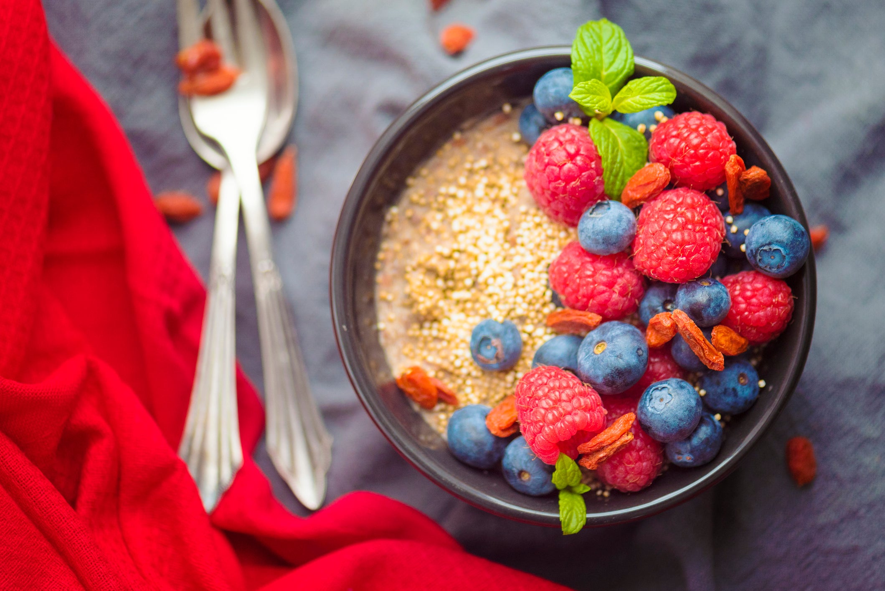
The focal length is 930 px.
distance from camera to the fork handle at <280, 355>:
296 mm
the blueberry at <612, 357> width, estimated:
18 mm
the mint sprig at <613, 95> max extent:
45 mm
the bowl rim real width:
125 mm
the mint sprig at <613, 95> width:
25 mm
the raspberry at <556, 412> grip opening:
23 mm
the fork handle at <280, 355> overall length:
118 mm
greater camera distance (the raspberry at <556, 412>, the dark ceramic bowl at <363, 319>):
the dark ceramic bowl
